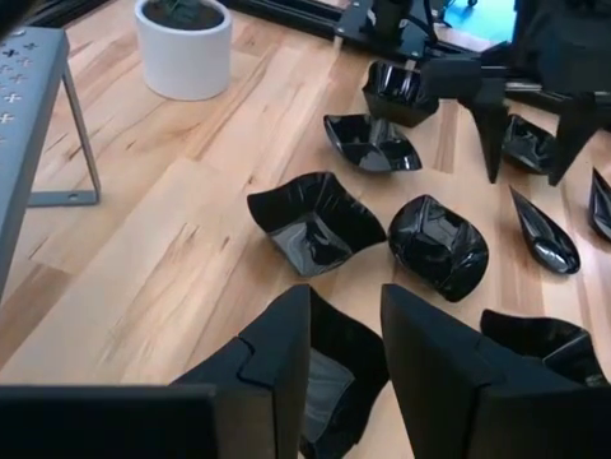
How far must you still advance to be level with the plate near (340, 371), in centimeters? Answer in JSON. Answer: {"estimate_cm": 12.0}
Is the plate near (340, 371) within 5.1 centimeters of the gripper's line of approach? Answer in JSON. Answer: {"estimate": false}
